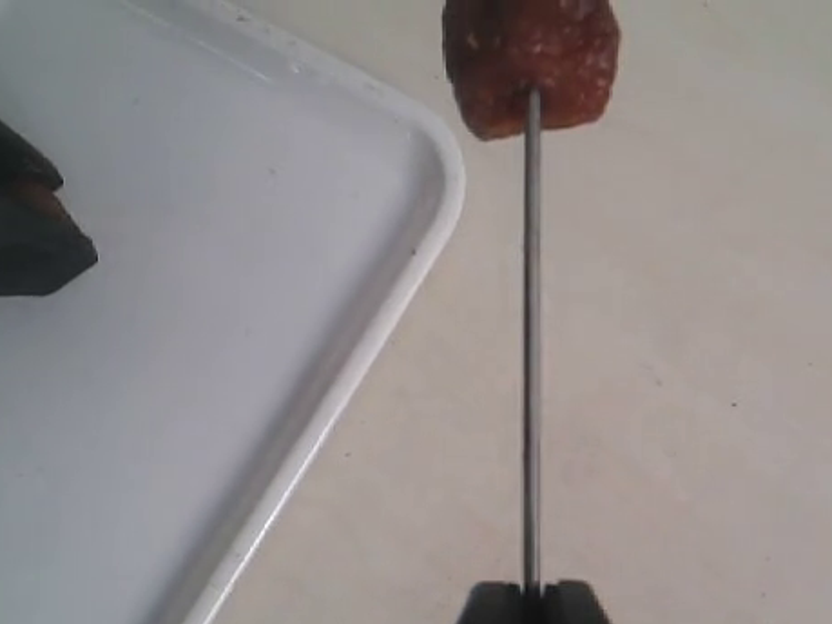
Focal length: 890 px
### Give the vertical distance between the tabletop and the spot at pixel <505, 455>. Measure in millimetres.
0 millimetres.

